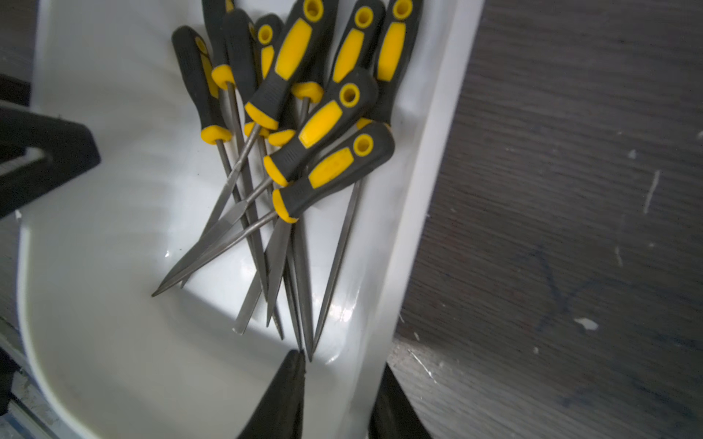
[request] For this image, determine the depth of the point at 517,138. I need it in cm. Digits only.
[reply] 10.9
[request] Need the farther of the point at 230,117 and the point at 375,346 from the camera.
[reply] point at 230,117
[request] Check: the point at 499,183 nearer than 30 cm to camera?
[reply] yes
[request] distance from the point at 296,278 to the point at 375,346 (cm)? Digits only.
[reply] 7.9
